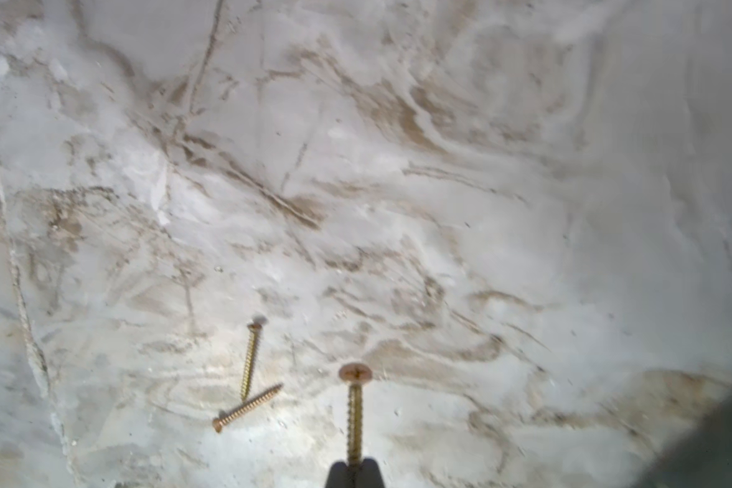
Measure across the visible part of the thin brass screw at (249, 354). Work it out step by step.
True span ~ 3.9 cm
Edges: (241, 400), (255, 321)
Span in pixels = sqrt((255 - 241)**2 + (400 - 321)**2) = 80 px
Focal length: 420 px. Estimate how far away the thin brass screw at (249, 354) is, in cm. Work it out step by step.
Depth = focal length * true span / span in pixels = 420 * 3.9 / 80 = 20.5 cm
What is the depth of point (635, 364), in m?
0.18
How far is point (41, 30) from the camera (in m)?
0.21
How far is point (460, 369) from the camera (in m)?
0.20
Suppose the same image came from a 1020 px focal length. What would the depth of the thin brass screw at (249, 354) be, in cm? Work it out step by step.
Depth = focal length * true span / span in pixels = 1020 * 3.9 / 80 = 49.7 cm
